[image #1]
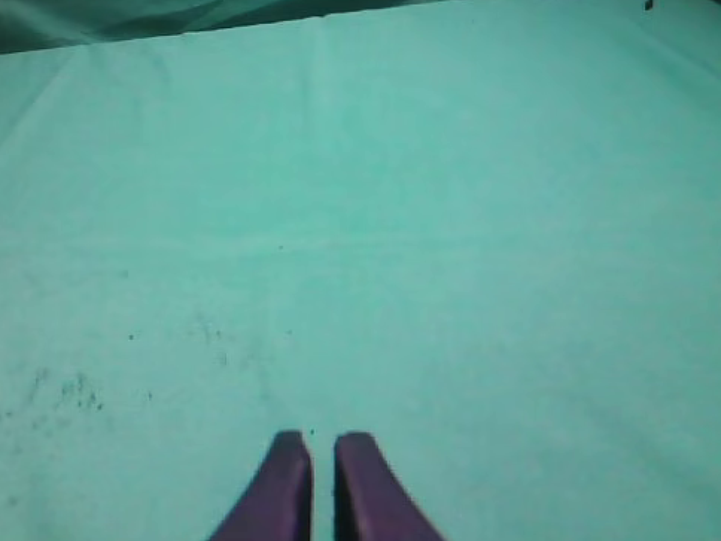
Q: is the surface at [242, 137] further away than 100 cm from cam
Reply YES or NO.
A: NO
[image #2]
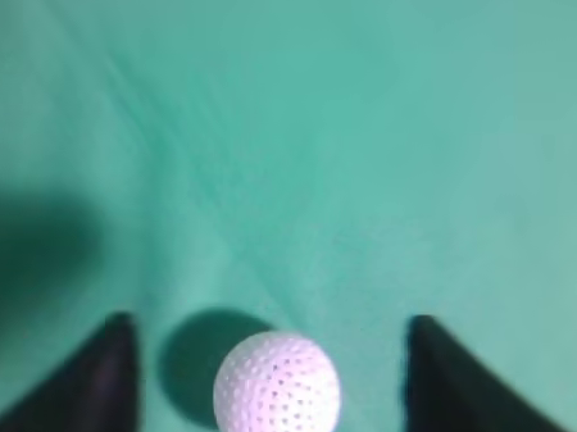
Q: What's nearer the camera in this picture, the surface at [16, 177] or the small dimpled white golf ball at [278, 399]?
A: the small dimpled white golf ball at [278, 399]
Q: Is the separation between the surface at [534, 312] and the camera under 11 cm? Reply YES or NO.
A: NO
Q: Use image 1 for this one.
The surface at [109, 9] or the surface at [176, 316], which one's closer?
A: the surface at [176, 316]
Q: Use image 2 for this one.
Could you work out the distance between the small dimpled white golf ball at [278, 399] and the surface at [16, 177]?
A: 13.7 cm
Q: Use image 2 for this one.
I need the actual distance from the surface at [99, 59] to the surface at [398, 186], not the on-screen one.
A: 13.3 cm
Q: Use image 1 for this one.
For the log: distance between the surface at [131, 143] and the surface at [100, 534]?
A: 32.1 cm
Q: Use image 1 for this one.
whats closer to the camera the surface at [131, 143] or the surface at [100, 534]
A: the surface at [100, 534]
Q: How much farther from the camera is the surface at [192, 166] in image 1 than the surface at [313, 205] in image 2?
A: 23.1 cm
